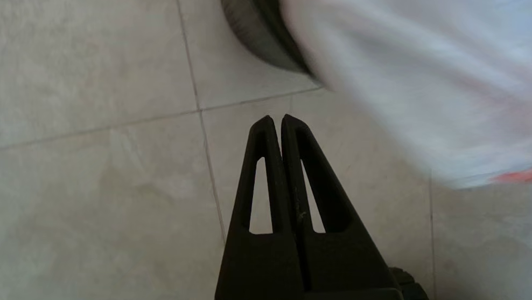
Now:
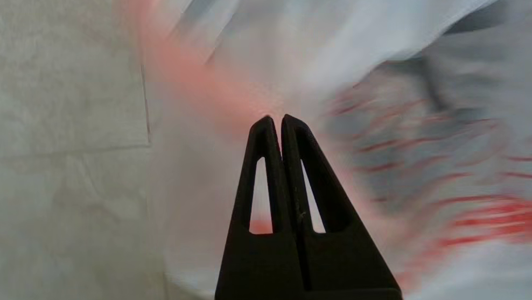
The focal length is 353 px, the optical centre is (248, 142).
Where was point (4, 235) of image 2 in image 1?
[52, 226]
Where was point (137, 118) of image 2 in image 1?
[181, 79]
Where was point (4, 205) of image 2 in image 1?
[49, 192]
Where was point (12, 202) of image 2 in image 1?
[57, 187]
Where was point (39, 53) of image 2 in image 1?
[69, 15]
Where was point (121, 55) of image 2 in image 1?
[157, 8]
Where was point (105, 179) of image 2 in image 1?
[153, 154]
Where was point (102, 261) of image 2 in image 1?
[159, 249]
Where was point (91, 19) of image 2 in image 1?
out of view
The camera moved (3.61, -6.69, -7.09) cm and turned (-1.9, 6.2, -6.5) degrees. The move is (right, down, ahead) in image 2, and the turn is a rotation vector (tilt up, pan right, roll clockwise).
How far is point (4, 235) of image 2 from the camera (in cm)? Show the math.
In image 1: (52, 226)
Lens distortion: small
With the camera's turn undone = (52, 226) rotated by (1.9, -6.2, 6.5) degrees = (-8, 193)
Shift in y = 193 − 235 = -42 px
Pixels from centre = 193 − 142 = 51 px
Depth = (focal length × move down − pixels from centre × move ahead) ÷ shift = (353 × (-6.69) − 51 × (-7.09)) ÷ (-42) = (-2361.57 − (-361.59)) ÷ (-42) = -1999.98 ÷ (-42) = 47.6 cm
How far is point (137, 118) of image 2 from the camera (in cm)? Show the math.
In image 1: (181, 79)
Lens distortion: small
With the camera's turn undone = (181, 79) rotated by (1.9, -6.2, 6.5) degrees = (148, 55)
Shift in y = 55 − 118 = -63 px
Pixels from centre = 55 − 142 = -87 px
Depth = (focal length × move down − pixels from centre × move ahead) ÷ shift = (353 × (-6.69) − (-87) × (-7.09)) ÷ (-63) = (-2361.57 − 616.83) ÷ (-63) = -2978.4 ÷ (-63) = 47.3 cm
